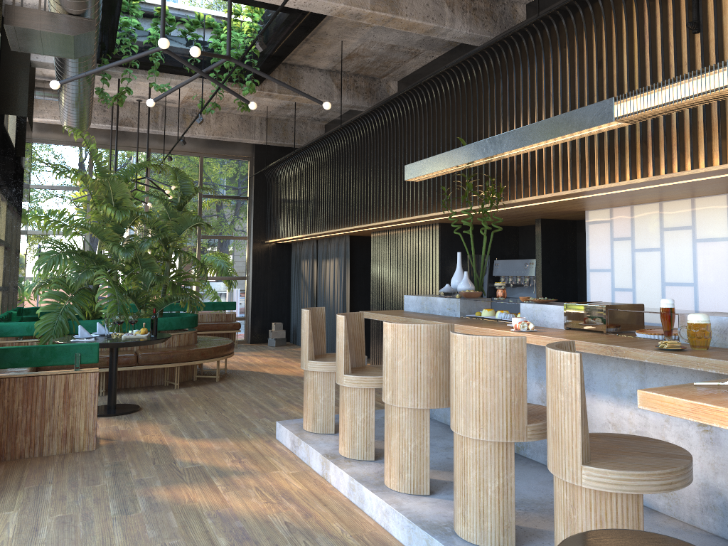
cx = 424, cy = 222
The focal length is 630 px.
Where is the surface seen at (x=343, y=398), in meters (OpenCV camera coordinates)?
(-0.56, 1.23, 4.40)

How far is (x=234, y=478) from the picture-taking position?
171 inches

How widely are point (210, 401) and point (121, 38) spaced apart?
4.51 meters

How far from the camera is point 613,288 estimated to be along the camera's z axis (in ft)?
19.3

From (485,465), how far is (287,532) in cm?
128

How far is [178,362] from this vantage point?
25.2 feet

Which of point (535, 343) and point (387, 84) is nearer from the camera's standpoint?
point (535, 343)

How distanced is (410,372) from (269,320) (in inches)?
382

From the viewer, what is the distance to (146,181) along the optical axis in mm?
12015

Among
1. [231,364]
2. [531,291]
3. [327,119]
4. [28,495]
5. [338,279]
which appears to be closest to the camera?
[28,495]

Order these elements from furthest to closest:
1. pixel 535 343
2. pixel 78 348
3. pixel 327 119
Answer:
1. pixel 327 119
2. pixel 78 348
3. pixel 535 343

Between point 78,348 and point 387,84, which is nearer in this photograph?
point 78,348

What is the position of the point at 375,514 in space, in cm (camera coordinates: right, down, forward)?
(-28, 167, 360)

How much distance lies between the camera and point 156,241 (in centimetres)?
810

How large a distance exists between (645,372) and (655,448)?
1017 mm

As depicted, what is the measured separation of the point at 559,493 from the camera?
244 centimetres

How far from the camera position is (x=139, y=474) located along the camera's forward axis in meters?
4.44

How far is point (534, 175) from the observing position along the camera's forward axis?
5.40 metres

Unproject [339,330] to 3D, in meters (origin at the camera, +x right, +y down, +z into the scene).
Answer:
(-0.59, 0.76, 4.42)

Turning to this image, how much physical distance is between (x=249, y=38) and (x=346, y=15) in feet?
5.21

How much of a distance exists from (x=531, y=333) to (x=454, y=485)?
104 cm

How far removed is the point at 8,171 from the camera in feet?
24.4

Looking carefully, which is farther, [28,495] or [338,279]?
[338,279]
